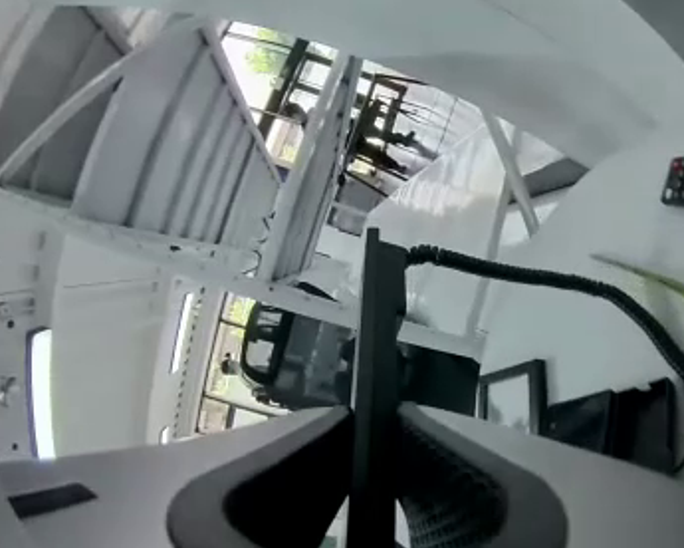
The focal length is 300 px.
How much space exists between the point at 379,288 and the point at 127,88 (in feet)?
2.35

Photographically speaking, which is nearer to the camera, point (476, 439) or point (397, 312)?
point (476, 439)

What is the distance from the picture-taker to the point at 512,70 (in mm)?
363

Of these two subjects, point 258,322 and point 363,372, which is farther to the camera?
point 258,322

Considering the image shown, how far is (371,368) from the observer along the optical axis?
10.6 centimetres

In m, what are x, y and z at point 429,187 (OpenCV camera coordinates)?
(0.375, -0.377, 1.227)

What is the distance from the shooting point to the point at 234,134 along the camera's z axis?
3.665 feet

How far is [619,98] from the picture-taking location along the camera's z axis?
11.85 inches

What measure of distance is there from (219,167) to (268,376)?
2.847 ft

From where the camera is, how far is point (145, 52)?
489 mm

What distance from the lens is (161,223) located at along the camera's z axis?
894mm

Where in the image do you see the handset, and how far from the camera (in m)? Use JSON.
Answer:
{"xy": [377, 352], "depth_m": 0.108}

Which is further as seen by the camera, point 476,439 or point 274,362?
point 274,362

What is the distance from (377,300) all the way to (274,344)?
1175 millimetres

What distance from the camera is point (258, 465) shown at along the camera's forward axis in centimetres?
6.7

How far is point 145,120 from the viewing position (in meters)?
0.61

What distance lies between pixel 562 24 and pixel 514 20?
67mm

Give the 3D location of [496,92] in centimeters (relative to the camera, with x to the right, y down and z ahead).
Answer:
(26.1, -31.8, 42.3)
